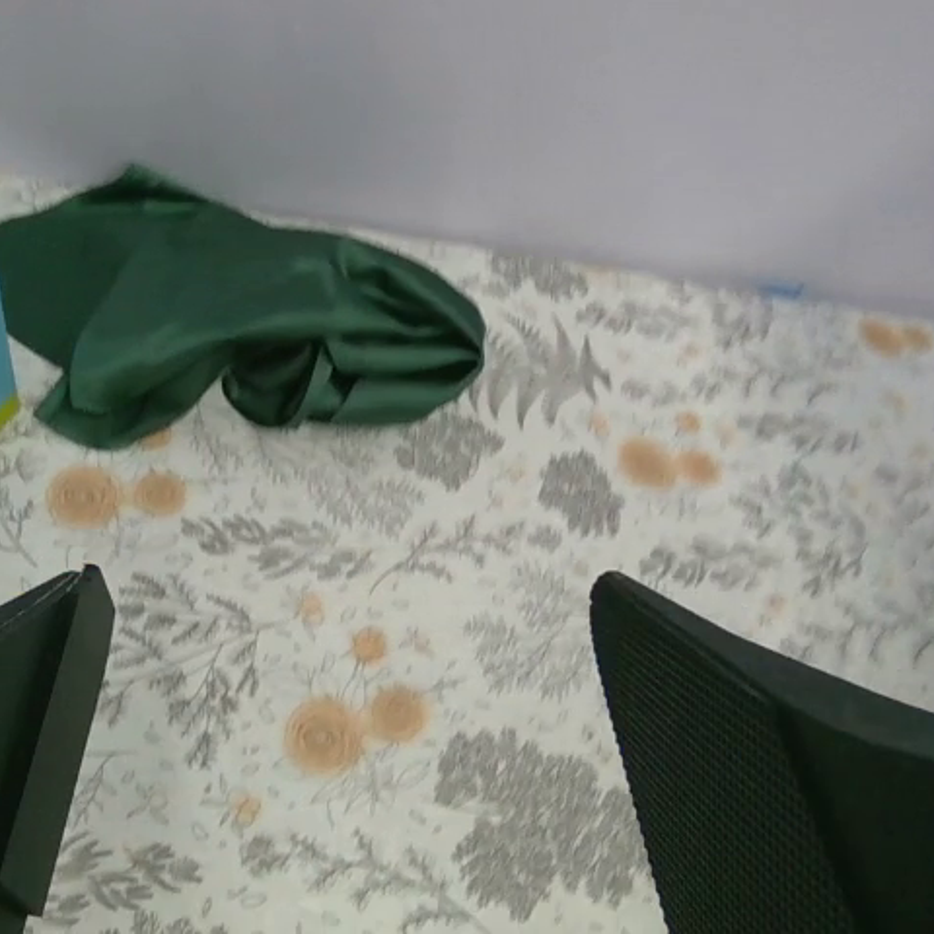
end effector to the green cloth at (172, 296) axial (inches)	11.9
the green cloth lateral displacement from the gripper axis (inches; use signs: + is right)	-4.0
